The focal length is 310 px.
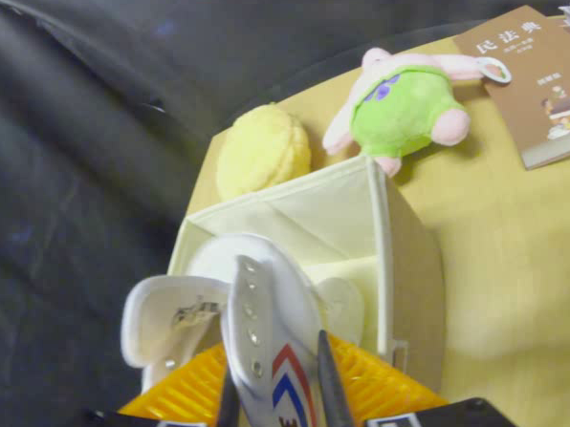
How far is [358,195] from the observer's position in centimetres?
22.1

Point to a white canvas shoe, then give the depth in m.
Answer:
(273, 344), 0.122 m

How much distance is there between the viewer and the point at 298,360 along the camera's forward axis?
0.413 ft

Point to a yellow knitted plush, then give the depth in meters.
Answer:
[263, 151], 0.431 meters

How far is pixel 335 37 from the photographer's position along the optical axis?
61.1cm

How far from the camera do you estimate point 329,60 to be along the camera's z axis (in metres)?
0.667

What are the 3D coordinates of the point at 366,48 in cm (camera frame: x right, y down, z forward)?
(19.1, -44.3, 61.9)

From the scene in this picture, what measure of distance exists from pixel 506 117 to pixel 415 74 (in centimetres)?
11.7

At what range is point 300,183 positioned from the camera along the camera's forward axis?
221 mm

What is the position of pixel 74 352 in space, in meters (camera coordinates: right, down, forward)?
(-0.475, 0.358, 0.521)

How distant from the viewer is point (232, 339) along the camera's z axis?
110 mm

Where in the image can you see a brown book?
(555,86)

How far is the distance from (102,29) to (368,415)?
0.971 meters

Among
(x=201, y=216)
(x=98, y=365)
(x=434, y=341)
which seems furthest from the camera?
(x=98, y=365)

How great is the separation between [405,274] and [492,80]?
32.6 centimetres

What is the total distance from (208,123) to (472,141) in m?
0.760

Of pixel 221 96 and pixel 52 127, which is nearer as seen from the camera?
pixel 52 127

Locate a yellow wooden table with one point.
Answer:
(569, 267)

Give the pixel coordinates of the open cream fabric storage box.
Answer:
[330,215]

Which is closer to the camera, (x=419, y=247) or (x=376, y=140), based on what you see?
(x=419, y=247)

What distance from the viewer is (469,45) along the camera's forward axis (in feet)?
1.138

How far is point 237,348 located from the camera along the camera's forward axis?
4.25 inches
